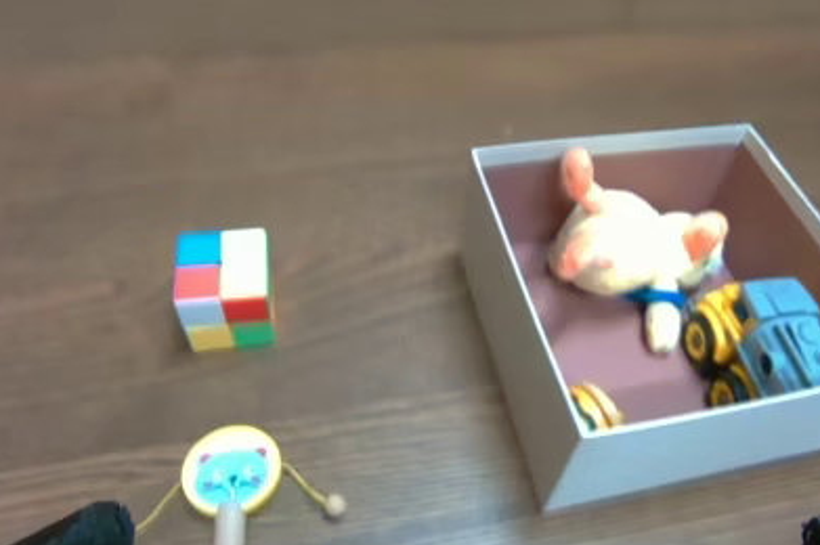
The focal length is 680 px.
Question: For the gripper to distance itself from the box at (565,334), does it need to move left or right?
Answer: Left.

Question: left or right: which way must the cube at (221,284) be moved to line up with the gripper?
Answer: Right.

